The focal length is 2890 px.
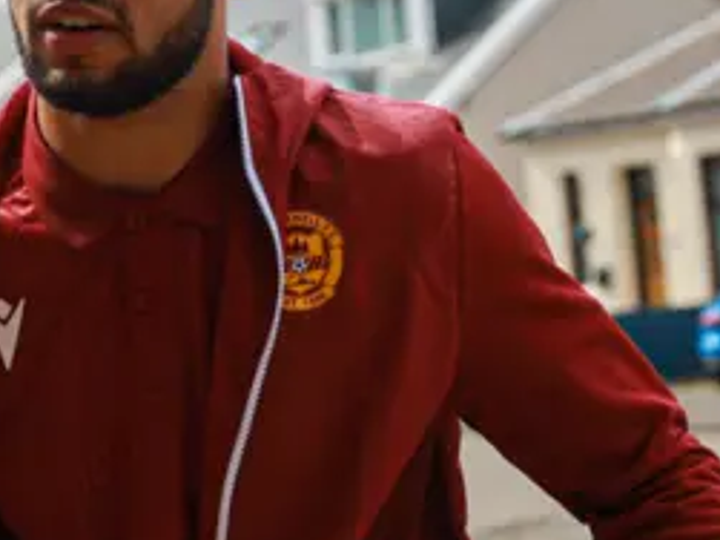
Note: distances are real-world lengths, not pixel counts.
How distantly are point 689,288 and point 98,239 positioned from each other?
135ft

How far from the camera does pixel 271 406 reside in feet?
8.51

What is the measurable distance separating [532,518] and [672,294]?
75.9 ft

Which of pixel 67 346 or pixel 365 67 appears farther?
pixel 365 67

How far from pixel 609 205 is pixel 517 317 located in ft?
139

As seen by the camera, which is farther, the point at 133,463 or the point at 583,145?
the point at 583,145

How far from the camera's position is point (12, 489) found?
8.67ft

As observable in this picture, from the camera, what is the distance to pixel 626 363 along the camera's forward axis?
2.73 m

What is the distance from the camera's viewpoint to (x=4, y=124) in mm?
2835

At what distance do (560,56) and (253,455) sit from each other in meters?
46.7

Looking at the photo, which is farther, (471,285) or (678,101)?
(678,101)

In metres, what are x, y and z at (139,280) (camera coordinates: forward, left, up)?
(2.66, 0.20, -0.01)

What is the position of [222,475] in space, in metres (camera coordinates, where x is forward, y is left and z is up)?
(2.59, 0.12, -0.18)

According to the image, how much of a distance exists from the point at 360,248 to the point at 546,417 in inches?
9.4

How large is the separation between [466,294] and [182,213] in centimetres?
27

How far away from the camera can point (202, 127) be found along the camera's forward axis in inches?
108

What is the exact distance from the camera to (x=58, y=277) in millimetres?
2674

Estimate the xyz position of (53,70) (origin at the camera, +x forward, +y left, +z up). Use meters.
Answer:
(2.64, 0.28, 0.18)

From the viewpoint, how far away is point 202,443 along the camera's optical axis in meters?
2.61

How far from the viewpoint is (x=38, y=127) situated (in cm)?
277

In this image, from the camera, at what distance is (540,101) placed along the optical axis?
4878cm
